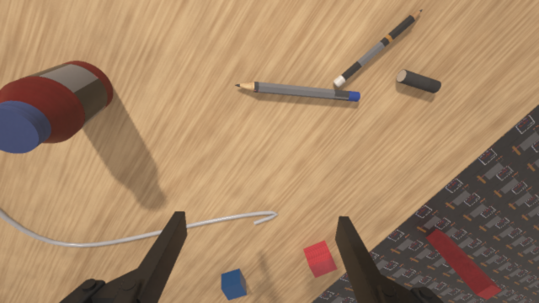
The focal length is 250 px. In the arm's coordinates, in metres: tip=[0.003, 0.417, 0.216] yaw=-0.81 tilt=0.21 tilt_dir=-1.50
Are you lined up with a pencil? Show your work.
Pencil: pixel (301, 91)
Going straight down, the gripper lands at: (242, 123)
Offset right in the image ≈ 0.061 m
Offset up in the image ≈ 0.039 m
Image right, in the arm's axes = (cos(yaw), sin(yaw)) = (cos(-0.81), sin(-0.81)) = (0.689, -0.724)
Image up, in the arm's axes = (-sin(yaw), cos(yaw)) = (0.724, 0.689)
Move = offset right × image right + offset up × image up = 0.061 × (0.689, -0.724) + 0.039 × (0.724, 0.689) = (0.070, -0.017) m
New position = tip + move = (0.003, 0.417) + (0.070, -0.017) = (0.073, 0.400) m
Distance to move = √(0.070² + (-0.017)²) = 0.072 m
Lined up (within 0.02 m)? 0.072 ≥ 0.02, so no
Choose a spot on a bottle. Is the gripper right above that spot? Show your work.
Bottle: pixel (51, 105)
Going straight down, the gripper lands at: (242, 123)
Offset right in the image ≈ -0.130 m
Offset up in the image ≈ 0.052 m
Image right, in the arm's axes = (cos(yaw), sin(yaw)) = (cos(-0.81), sin(-0.81)) = (0.689, -0.724)
Image up, in the arm's axes = (-sin(yaw), cos(yaw)) = (0.724, 0.689)
Move = offset right × image right + offset up × image up = -0.130 × (0.689, -0.724) + 0.052 × (0.724, 0.689) = (-0.052, 0.130) m
New position = tip + move = (0.003, 0.417) + (-0.052, 0.130) = (-0.049, 0.547) m
Distance to move = √((-0.052)² + 0.130²) = 0.140 m
Lined up (within 0.02 m)? 0.140 ≥ 0.02, so no
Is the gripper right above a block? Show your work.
Block: pixel (319, 259)
Going straight down, the gripper lands at: (242, 123)
Offset right in the image ≈ 0.111 m
Offset up in the image ≈ -0.217 m
Image right, in the arm's axes = (cos(yaw), sin(yaw)) = (cos(-0.81), sin(-0.81)) = (0.689, -0.724)
Image up, in the arm's axes = (-sin(yaw), cos(yaw)) = (0.724, 0.689)
Move = offset right × image right + offset up × image up = 0.111 × (0.689, -0.724) + (-0.217) × (0.724, 0.689) = (-0.081, -0.230) m
New position = tip + move = (0.003, 0.417) + (-0.081, -0.230) = (-0.078, 0.187) m
Distance to move = √((-0.081)² + (-0.230)²) = 0.244 m
Lined up (within 0.02 m)? 0.244 ≥ 0.02, so no
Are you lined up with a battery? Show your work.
Battery: pixel (418, 81)
Going straight down, the gripper lands at: (242, 123)
Offset right in the image ≈ 0.191 m
Offset up in the image ≈ 0.050 m
Image right, in the arm's axes = (cos(yaw), sin(yaw)) = (cos(-0.81), sin(-0.81)) = (0.689, -0.724)
Image up, in the arm's axes = (-sin(yaw), cos(yaw)) = (0.724, 0.689)
Move = offset right × image right + offset up × image up = 0.191 × (0.689, -0.724) + 0.050 × (0.724, 0.689) = (0.168, -0.104) m
New position = tip + move = (0.003, 0.417) + (0.168, -0.104) = (0.171, 0.313) m
Distance to move = √(0.168² + (-0.104)²) = 0.198 m
Lined up (within 0.02 m)? 0.198 ≥ 0.02, so no
